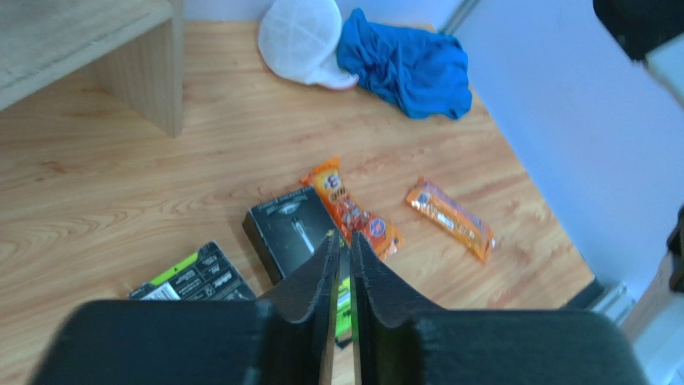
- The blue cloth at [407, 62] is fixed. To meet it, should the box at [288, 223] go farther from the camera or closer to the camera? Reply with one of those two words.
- Farther.
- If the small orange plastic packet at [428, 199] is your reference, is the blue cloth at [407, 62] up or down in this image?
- Up.
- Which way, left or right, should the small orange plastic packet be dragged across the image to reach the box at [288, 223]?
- Left.
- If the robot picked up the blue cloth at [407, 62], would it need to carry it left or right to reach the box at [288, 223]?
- Left.
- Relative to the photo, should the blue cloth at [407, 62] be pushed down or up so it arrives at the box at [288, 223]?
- Down.
